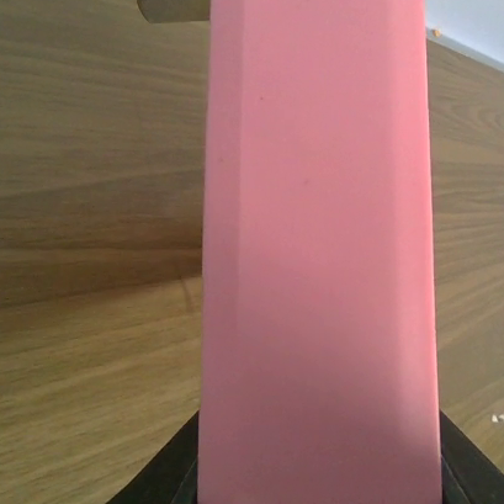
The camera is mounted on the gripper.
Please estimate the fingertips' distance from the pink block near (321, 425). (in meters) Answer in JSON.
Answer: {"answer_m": 0.042}
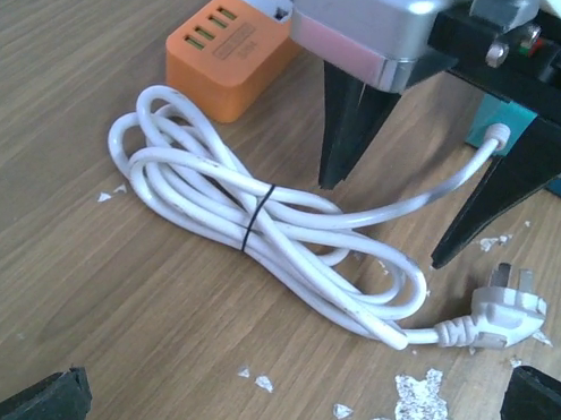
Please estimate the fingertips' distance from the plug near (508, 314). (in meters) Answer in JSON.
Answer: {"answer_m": 0.159}
